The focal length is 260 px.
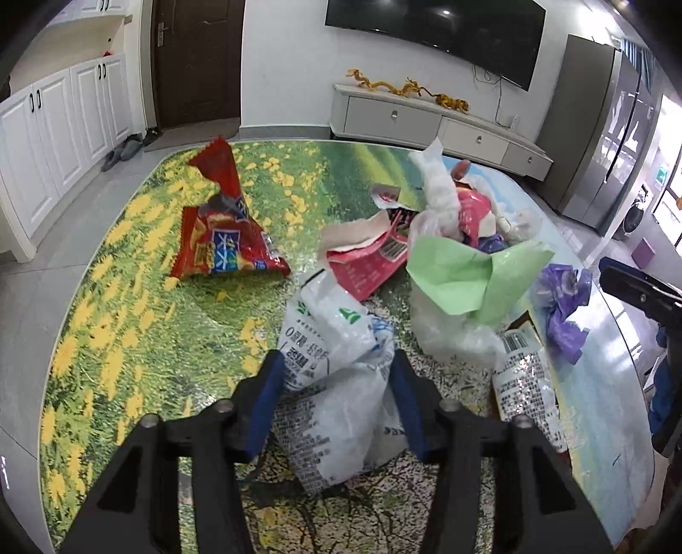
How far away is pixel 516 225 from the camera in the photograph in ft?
0.702

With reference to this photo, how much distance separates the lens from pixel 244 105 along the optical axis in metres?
1.343

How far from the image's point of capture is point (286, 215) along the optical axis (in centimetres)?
21.4

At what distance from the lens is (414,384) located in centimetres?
9.0

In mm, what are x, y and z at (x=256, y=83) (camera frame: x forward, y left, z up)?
(1228, 510, 1287)

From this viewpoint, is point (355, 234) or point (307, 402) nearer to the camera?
point (307, 402)

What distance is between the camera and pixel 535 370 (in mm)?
112

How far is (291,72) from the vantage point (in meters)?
1.196

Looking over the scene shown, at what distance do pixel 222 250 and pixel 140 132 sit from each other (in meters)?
2.505

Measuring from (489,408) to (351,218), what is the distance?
0.596 ft

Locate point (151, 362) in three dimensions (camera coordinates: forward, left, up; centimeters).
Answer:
(12.0, 10.9, -4.4)

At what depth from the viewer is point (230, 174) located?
128 mm

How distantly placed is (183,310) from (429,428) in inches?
5.93

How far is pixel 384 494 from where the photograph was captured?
9.5 centimetres

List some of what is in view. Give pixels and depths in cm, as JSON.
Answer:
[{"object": "crumpled white printed plastic bag", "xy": [337, 384], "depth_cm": 9.9}, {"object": "pink torn wrapper", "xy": [367, 260], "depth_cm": 15.8}, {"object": "red snack bag", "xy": [222, 230], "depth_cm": 13.7}]

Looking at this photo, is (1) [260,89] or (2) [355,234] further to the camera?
(1) [260,89]

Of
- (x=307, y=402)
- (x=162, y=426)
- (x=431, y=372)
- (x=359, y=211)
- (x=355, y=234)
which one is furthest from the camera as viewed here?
(x=359, y=211)

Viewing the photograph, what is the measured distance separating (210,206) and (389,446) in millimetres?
151
